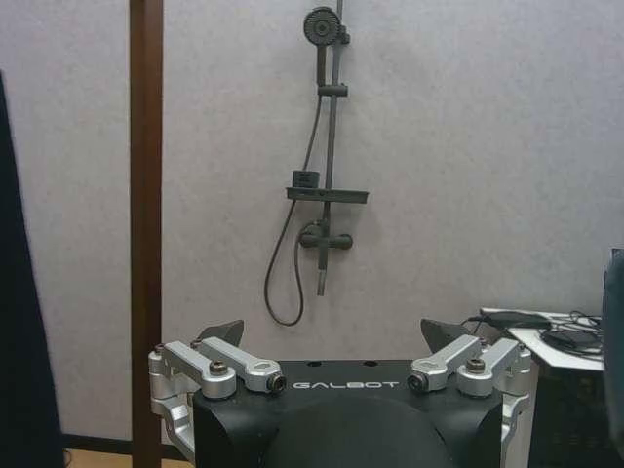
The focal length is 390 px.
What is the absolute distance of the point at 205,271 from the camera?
149.0cm

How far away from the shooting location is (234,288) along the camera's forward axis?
58.47 inches

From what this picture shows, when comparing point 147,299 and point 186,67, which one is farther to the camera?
point 186,67

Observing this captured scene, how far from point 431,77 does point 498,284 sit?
781 millimetres

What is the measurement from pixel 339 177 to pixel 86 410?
1.414 meters

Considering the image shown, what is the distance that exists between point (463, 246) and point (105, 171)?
4.557ft

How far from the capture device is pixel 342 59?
4.515ft

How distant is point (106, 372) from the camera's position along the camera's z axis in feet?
5.140

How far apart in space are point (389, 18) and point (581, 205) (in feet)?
3.103

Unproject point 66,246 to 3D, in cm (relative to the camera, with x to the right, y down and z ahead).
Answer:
(-98.8, 2.7, 153.4)

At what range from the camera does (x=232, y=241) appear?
1.470m

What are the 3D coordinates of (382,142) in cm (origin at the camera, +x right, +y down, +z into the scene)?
(25.1, -34.9, 138.8)

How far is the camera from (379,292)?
1437mm

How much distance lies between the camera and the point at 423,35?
1342 mm

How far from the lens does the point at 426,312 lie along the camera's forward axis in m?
1.428

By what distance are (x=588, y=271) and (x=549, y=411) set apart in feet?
1.712

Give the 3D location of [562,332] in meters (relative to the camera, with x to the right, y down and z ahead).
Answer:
(0.696, 0.261, 1.067)

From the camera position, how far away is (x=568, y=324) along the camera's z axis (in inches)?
45.78

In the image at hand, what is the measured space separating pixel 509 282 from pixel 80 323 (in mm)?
1681

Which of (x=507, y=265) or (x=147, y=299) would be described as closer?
(x=147, y=299)
